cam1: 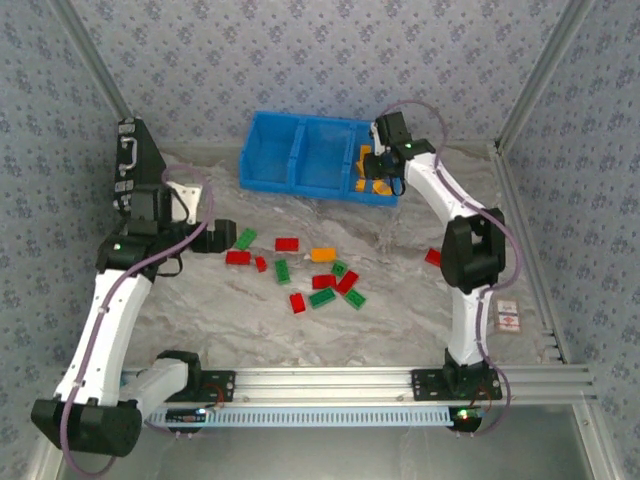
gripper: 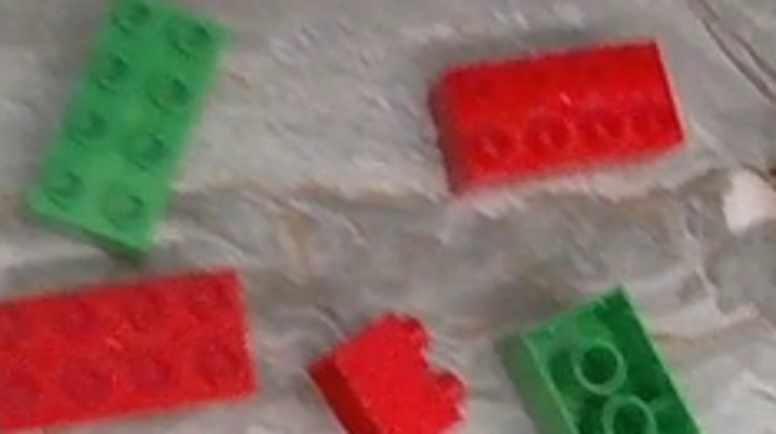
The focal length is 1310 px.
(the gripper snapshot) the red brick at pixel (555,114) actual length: 2.7 inches
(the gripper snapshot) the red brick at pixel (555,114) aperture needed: 1.4 inches
